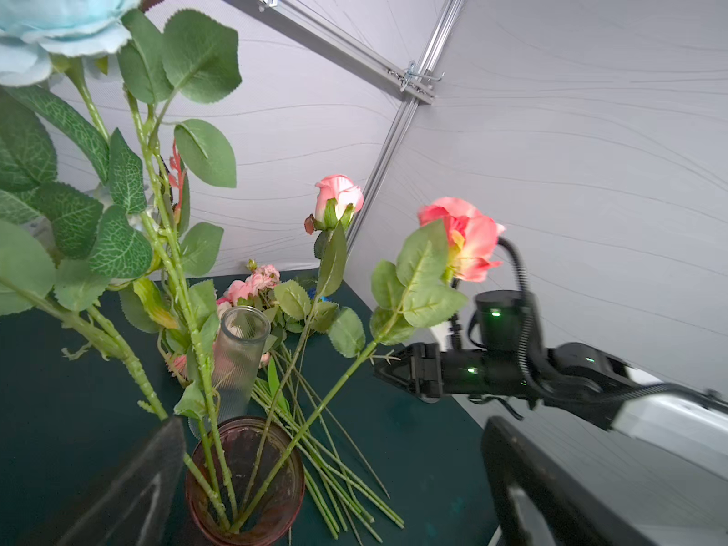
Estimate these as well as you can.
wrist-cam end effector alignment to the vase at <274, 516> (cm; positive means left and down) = (5, 20)
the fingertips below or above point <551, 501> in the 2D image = above
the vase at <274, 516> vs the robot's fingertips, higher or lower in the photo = lower
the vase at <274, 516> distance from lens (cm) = 25
